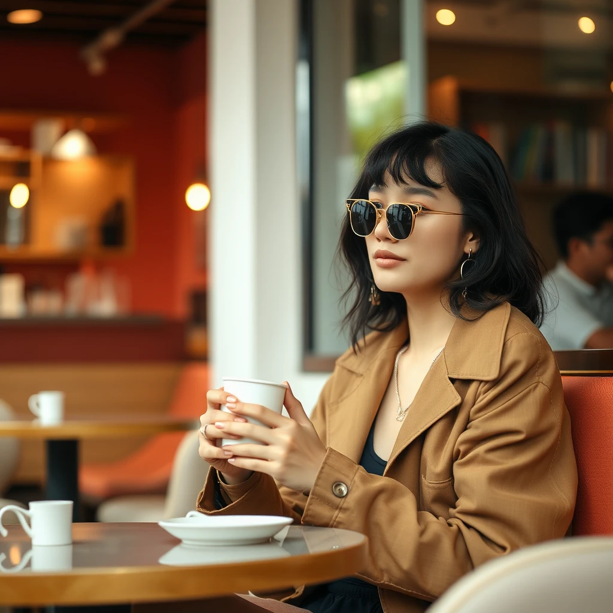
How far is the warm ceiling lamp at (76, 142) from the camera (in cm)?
822.7
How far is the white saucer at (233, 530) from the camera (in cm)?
125.0
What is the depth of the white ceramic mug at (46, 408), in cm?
325.2
